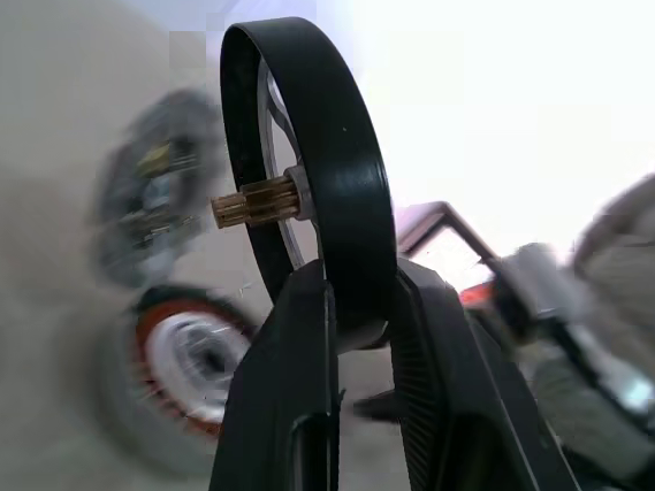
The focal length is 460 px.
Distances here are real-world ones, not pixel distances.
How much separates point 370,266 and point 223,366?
168 mm

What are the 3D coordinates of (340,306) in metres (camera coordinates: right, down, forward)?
(0.003, 0.012, 0.088)

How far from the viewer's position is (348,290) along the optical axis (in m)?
0.087

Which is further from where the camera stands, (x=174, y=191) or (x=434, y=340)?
(x=174, y=191)

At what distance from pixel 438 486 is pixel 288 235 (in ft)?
0.465

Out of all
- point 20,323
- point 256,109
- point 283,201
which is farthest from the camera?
point 20,323

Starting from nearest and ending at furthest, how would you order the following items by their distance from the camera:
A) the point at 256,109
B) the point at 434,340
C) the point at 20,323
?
the point at 434,340, the point at 256,109, the point at 20,323

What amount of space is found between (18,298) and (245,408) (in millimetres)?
190

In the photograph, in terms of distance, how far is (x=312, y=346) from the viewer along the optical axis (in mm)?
67

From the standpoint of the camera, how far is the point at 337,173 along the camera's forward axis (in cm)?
8.3

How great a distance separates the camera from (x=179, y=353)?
21.3 centimetres

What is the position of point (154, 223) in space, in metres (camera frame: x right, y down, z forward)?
(-0.083, -0.011, 0.215)

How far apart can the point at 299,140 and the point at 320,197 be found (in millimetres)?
11

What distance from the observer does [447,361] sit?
0.064 meters

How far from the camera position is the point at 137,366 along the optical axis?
189 millimetres

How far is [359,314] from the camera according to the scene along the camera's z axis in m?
0.090

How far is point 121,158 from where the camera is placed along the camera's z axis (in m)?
0.173

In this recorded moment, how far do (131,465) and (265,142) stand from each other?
14.1 cm

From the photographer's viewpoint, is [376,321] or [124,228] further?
[124,228]

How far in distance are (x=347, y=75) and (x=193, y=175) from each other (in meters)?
0.157

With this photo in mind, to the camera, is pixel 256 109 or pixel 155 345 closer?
pixel 256 109

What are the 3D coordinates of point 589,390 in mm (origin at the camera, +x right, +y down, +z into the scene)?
(142, 79, 246)

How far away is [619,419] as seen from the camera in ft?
0.816
